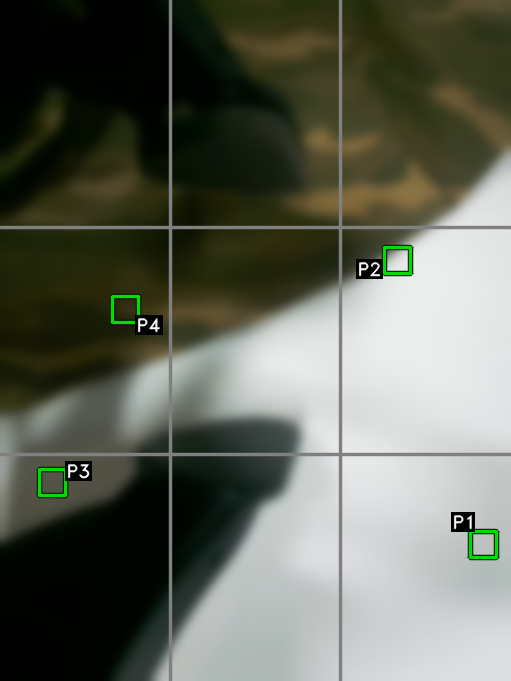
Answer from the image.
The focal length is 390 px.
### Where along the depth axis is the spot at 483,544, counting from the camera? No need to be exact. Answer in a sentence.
It's about 129 mm away.

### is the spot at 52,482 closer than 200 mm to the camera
Yes.

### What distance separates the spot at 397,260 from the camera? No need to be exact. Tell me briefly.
Estimated at 148 mm.

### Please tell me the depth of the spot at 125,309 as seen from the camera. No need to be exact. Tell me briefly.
136 mm, roughly.

